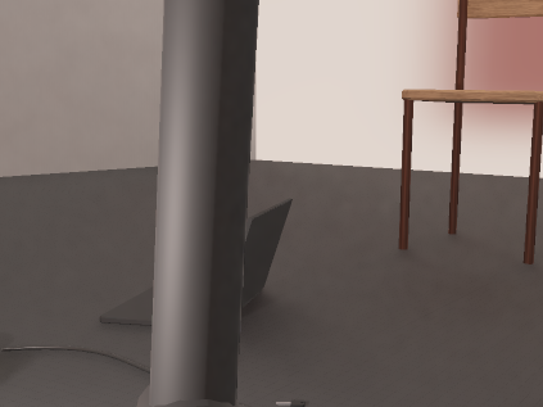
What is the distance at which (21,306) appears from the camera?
165.8 centimetres

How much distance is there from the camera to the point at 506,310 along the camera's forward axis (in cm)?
162.7

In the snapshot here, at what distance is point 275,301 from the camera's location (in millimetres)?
1704

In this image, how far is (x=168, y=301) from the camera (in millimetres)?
663

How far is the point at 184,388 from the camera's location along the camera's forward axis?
0.66 meters

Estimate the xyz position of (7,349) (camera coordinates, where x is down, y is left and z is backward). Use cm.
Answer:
(23.9, 42.6, -135.1)

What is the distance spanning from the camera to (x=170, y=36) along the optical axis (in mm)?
650

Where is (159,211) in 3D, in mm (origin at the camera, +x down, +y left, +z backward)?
(7, 89, -669)

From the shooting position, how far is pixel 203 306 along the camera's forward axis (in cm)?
65.8

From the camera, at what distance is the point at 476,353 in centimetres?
132.5

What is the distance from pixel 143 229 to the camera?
106.40 inches
